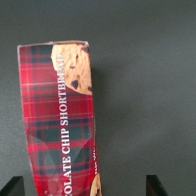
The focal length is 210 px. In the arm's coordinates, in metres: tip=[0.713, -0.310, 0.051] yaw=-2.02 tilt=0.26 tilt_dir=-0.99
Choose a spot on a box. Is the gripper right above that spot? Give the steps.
Box: at (59, 139)
Where the gripper would land: (83, 176)
Gap right in the image ~ -0.016 m
Gap up in the image ~ 0.033 m
Image right, in the arm's axes = (cos(yaw), sin(yaw)) = (cos(-2.02), sin(-2.02)) = (-0.434, -0.901)
Image up, in the arm's axes = (-sin(yaw), cos(yaw)) = (0.901, -0.434)
Move = gap right * image right + gap up * image up = -0.016 * (-0.434, -0.901) + 0.033 * (0.901, -0.434) = (0.037, 0.000) m
Goal = tip + move = (0.713, -0.310) + (0.037, 0.000) = (0.750, -0.310) m
Length of the move = sqrt(0.037**2 + 0.000**2) = 0.037 m
Lined up (within 0.02 m)? 0.037 >= 0.02, so no
